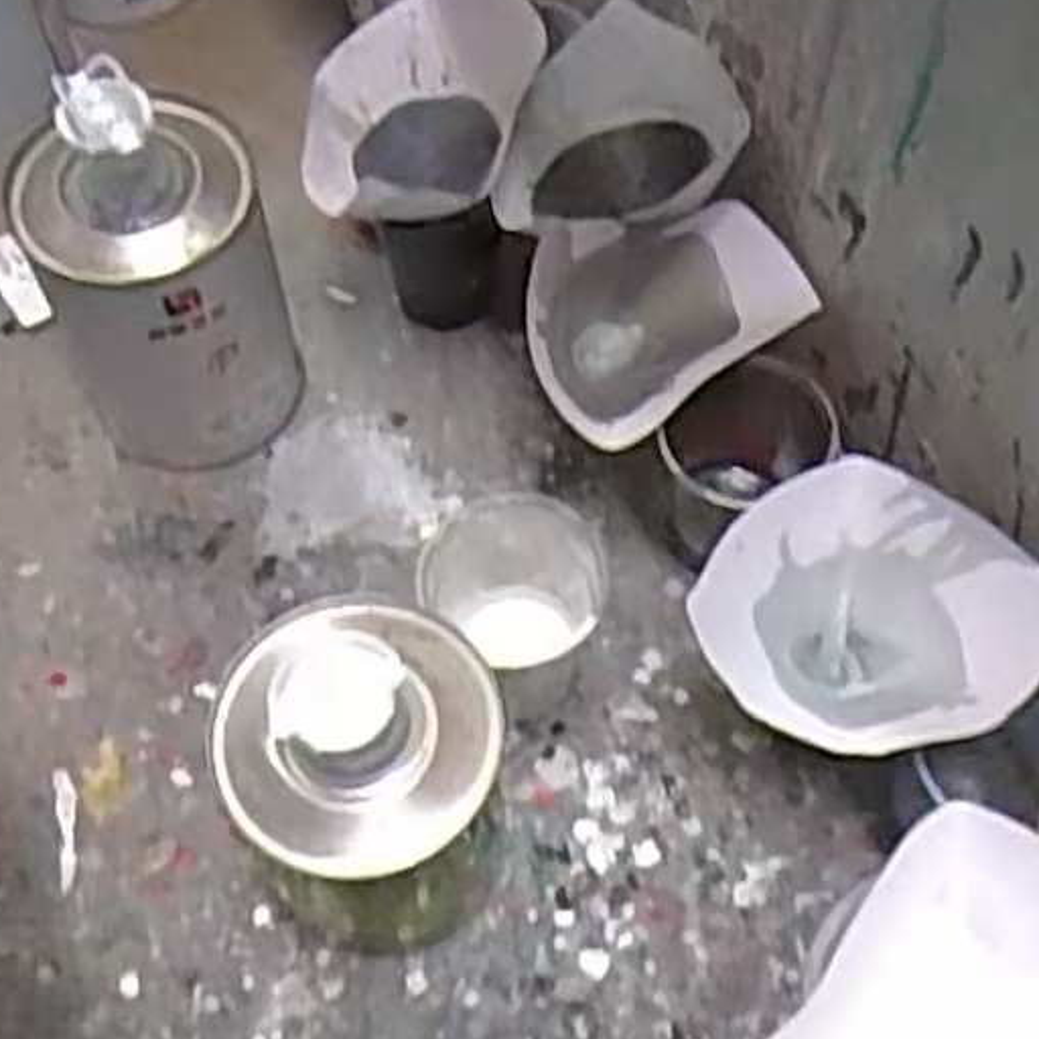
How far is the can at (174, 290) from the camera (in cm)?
63.9
